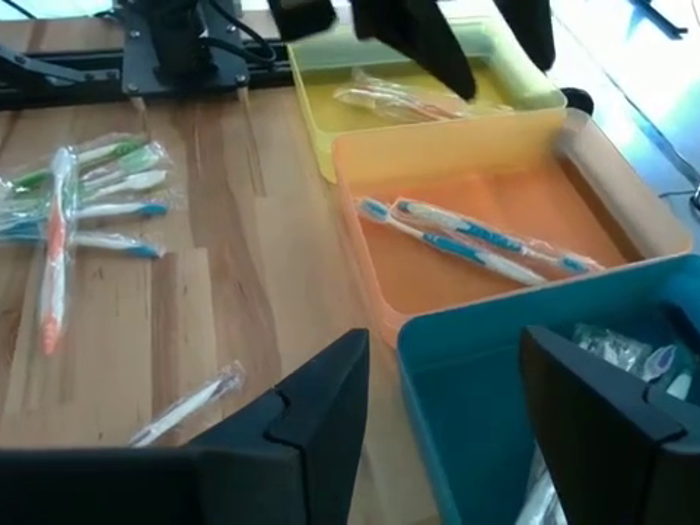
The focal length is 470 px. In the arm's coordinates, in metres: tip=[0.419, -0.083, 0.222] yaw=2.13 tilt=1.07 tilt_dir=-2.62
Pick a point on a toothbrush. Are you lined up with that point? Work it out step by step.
Toothbrush: at (374, 210)
Spot straight below the gripper: below the picture
Gap right in the picture ≈ -0.029 m
Gap up in the picture ≈ 0.249 m
Picture right, in the arm's axes = (cos(yaw), sin(yaw)) = (cos(2.13), sin(2.13)) = (-0.531, 0.848)
Picture up, in the arm's axes = (-sin(yaw), cos(yaw)) = (-0.848, -0.531)
Move = gap right × picture right + gap up × picture up = -0.029 × (-0.531, 0.848) + 0.249 × (-0.848, -0.531) = (-0.196, -0.157) m
Target = tip + move = (0.419, -0.083) + (-0.196, -0.157) = (0.223, -0.240) m
Length of the move = √((-0.196)² + (-0.157)²) = 0.251 m
Lined up (within 0.02 m)? 0.251 ≥ 0.02, so no
